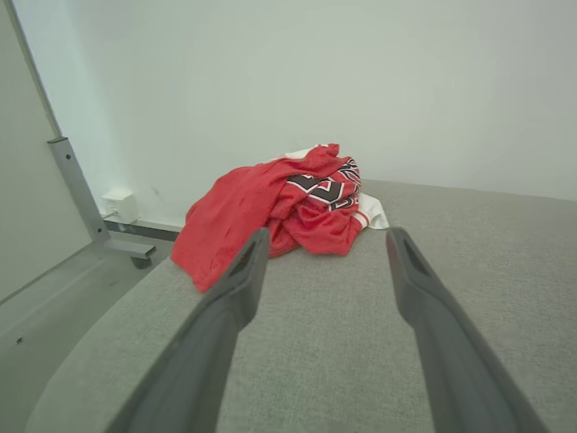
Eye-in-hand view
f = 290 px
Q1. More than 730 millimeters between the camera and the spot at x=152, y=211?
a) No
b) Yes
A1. b) Yes

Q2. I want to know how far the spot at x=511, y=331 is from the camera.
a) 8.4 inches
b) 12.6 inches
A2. a) 8.4 inches

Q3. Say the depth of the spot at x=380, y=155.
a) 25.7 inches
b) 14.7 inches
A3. a) 25.7 inches

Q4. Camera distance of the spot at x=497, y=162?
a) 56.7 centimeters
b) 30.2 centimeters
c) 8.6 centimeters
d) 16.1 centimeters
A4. a) 56.7 centimeters

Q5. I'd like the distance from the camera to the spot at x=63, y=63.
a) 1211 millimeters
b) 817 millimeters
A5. b) 817 millimeters

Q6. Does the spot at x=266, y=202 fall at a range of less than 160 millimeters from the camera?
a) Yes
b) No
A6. b) No

